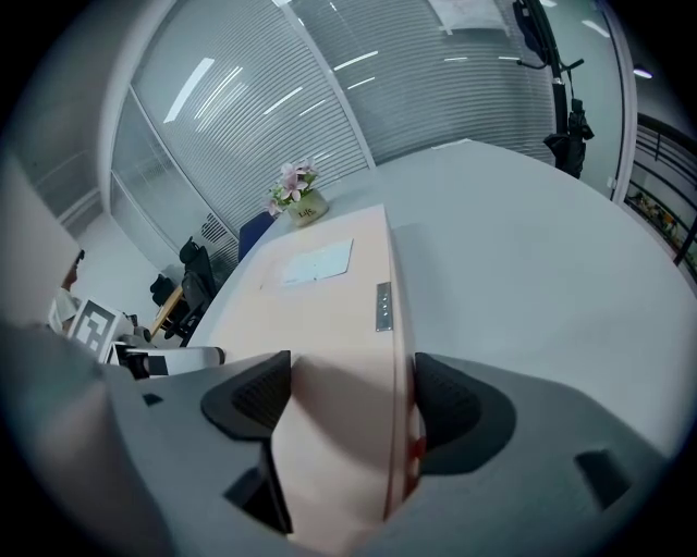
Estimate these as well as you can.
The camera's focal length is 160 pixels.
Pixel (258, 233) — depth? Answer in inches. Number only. 31.7
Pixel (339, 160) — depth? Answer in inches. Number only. 26.6
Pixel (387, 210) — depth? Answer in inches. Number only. 12.6
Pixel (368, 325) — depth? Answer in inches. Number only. 3.7
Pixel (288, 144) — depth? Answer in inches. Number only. 24.8
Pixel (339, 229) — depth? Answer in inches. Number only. 6.1
